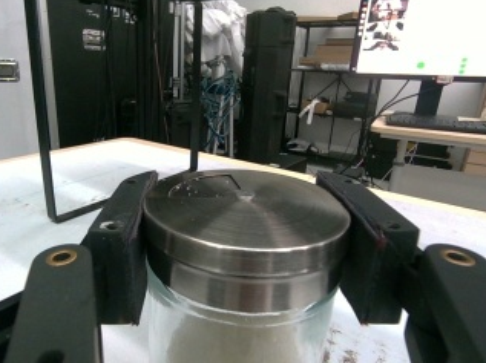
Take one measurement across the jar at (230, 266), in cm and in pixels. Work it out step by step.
Real size ≈ 4.3 cm
Endpoints: (149, 266), (339, 266)
Size in the image = 339 − 149 = 190 px
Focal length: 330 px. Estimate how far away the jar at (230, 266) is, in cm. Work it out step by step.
Distance = focal length × real size / size in the image = 330 × 4.3 / 190 = 7.5 cm
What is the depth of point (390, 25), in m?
1.268
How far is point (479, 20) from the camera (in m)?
1.120
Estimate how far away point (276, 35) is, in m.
2.226
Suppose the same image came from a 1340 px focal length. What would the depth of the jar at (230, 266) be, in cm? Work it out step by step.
Distance = focal length × real size / size in the image = 1340 × 4.3 / 190 = 30.3 cm
